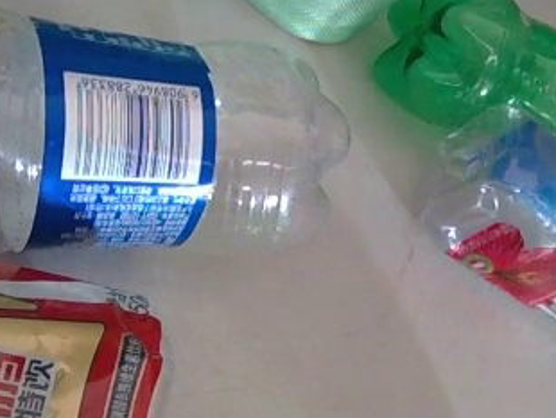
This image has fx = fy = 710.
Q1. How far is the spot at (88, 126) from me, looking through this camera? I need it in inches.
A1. Approx. 6.4 in.

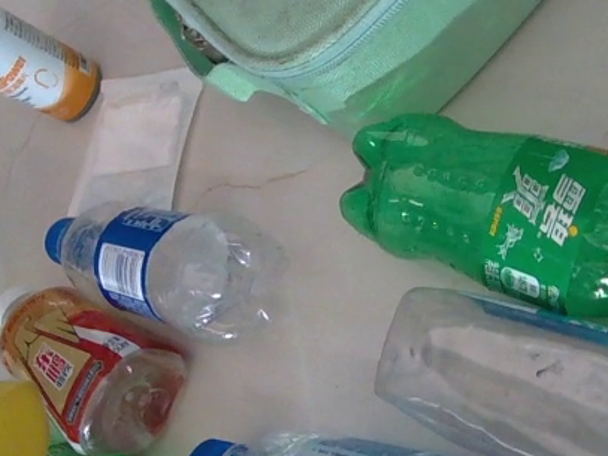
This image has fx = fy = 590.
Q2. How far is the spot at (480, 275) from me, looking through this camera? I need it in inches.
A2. Approx. 8.3 in.

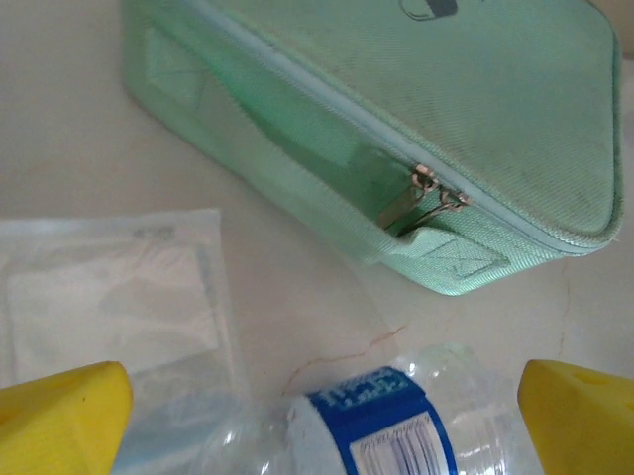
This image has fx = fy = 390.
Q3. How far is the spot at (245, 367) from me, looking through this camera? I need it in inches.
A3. Approx. 6.9 in.

